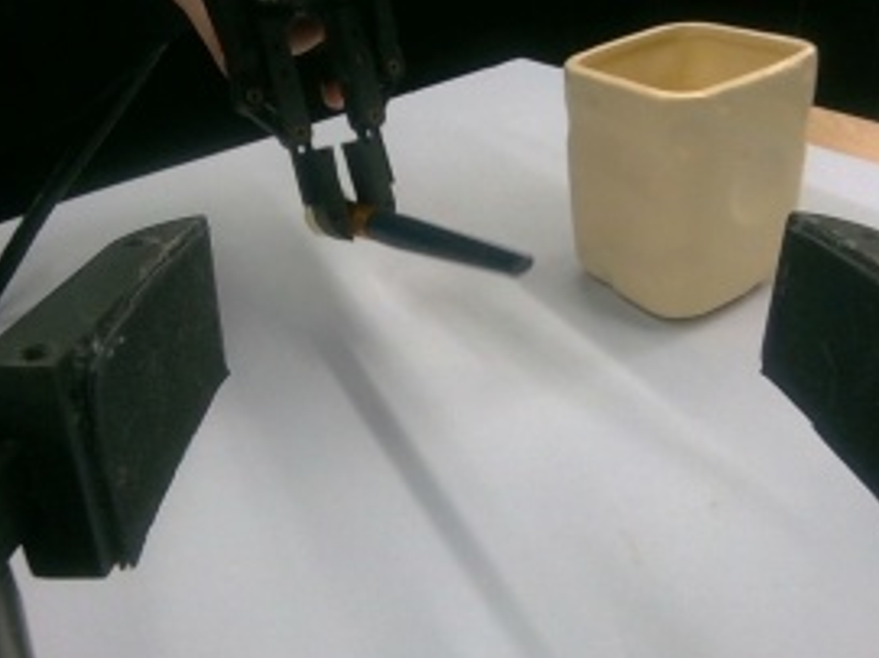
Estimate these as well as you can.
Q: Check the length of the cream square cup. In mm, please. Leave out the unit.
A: 139
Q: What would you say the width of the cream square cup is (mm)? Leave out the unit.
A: 99
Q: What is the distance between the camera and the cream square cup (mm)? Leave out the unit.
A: 273
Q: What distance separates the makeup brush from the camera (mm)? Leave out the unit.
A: 265
